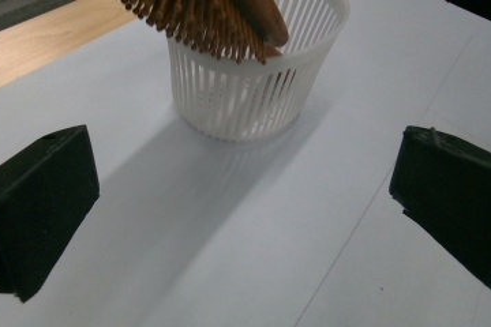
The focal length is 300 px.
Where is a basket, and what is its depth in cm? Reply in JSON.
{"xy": [240, 101], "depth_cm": 20.5}
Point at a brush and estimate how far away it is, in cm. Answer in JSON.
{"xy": [232, 29], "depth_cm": 14.1}
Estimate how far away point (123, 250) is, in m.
0.20
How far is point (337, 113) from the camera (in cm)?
28.5
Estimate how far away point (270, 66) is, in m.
0.18
